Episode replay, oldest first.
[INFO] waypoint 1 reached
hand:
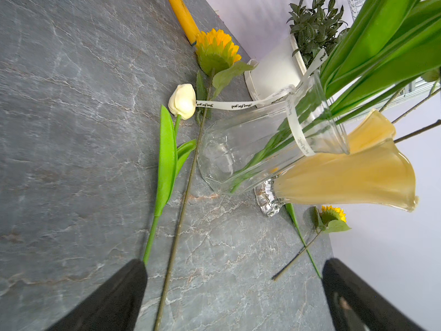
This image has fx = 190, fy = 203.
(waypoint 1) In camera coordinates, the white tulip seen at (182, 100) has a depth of 24.6 cm.
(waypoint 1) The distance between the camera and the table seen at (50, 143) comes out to 15.9 cm.
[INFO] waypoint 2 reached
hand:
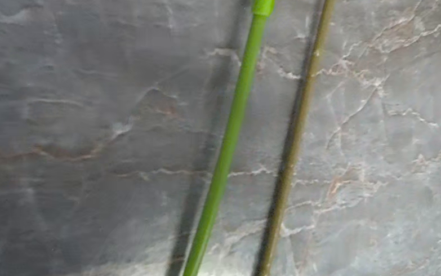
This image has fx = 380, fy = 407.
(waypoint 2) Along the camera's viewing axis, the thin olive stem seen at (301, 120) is 15.3 cm out.
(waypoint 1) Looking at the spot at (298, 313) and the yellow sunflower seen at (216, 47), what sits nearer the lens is the yellow sunflower seen at (216, 47).
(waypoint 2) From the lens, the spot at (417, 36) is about 18.9 cm away.
